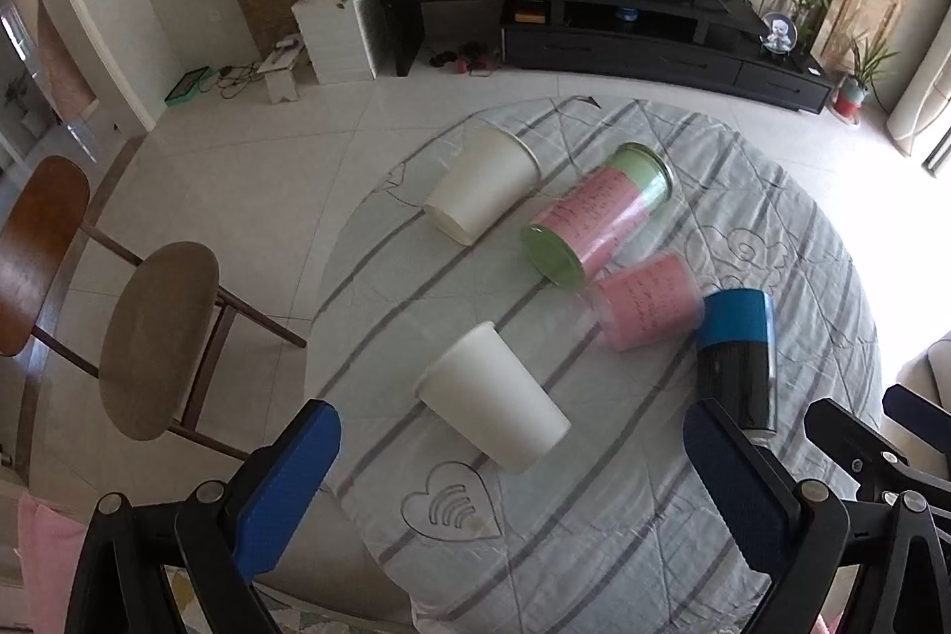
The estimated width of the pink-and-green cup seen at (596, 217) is 5.6 cm.
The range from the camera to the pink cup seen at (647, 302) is 28.0 cm.
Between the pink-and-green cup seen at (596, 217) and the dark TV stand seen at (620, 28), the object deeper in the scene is the dark TV stand.
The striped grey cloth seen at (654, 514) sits 25.4 cm from the camera.
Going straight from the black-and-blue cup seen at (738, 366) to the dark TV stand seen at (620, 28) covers 160.2 cm.
